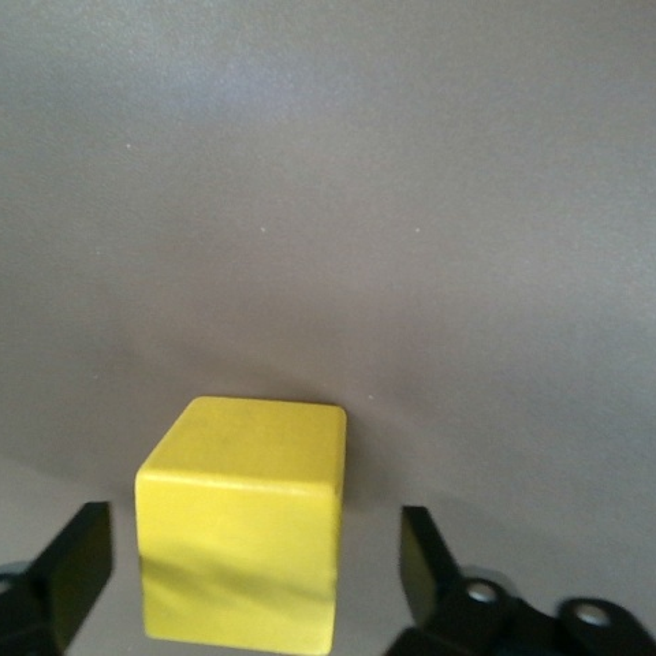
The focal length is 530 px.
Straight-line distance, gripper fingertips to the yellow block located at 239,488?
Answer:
0.052 m
